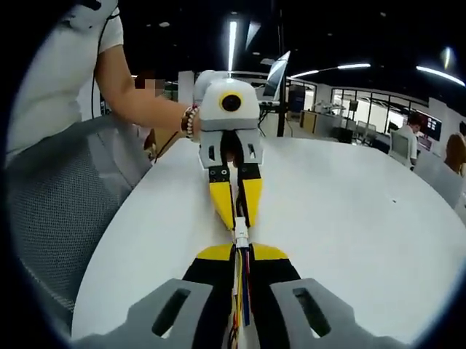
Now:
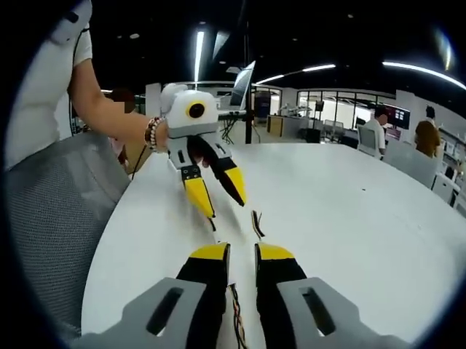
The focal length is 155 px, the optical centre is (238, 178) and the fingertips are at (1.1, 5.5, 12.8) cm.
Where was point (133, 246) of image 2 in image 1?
[143, 236]
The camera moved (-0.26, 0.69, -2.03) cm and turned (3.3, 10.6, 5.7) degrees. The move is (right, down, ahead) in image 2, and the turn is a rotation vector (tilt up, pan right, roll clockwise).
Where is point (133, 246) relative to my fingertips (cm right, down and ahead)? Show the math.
In image 1: (143, 236)
Lens distortion: too large to triangulate
Depth ≈ 16.5 cm
Right of the camera ≈ -14.9 cm
Down from the camera ≈ 9.7 cm
From the fingertips = (right, down, depth) − fingertips = (-14.9, 9.7, 16.5) − (1.1, 5.5, 12.8) = (-16.0, 4.2, 3.7) cm
Is that point where the fingertips would close? no
